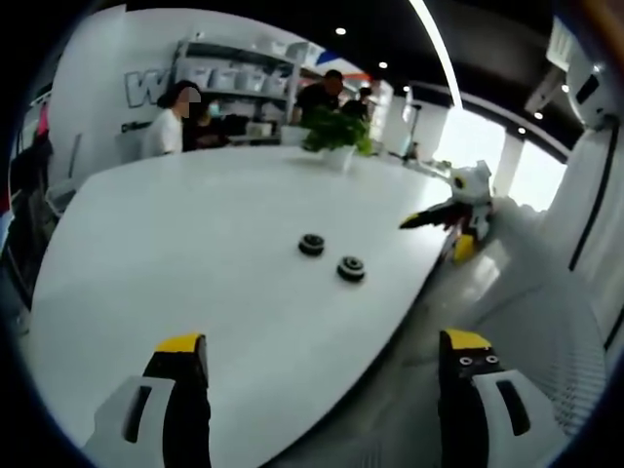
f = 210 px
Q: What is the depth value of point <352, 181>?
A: 80.7 cm
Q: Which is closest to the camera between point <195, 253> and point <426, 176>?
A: point <195, 253>
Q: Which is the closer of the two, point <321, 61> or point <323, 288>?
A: point <323, 288>
